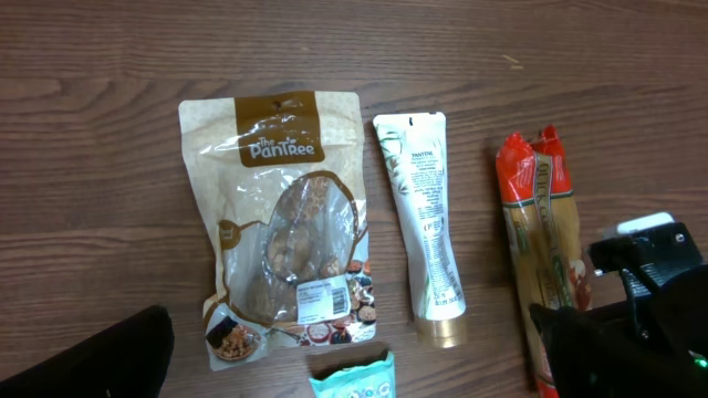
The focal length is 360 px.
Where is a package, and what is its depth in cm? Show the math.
Location: (273, 147)
Edges: (269, 96), (290, 345)
Size in the image = √((290 - 269)² + (345 - 96)²) = 250 px
Physical size ≈ 21.6 cm
Depth = focal length · physical size / size in the image = 360 · 21.6 / 250 = 31.1 cm
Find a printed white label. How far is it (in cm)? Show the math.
Location: (323, 294)
Edges: (297, 305), (347, 295)
Size in the image = √((347 - 297)² + (305 - 295)²) = 51 px
Physical size ≈ 4.5 cm
Depth = focal length · physical size / size in the image = 360 · 4.5 / 51 = 31.8 cm
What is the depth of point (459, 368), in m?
0.370
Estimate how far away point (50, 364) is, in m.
0.064
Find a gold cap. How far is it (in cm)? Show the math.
Location: (440, 333)
Edges: (417, 332), (466, 331)
Size in the image = √((466 - 417)² + (332 - 331)²) = 49 px
Physical size ≈ 4.3 cm
Depth = focal length · physical size / size in the image = 360 · 4.3 / 49 = 31.6 cm
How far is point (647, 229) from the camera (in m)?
0.240
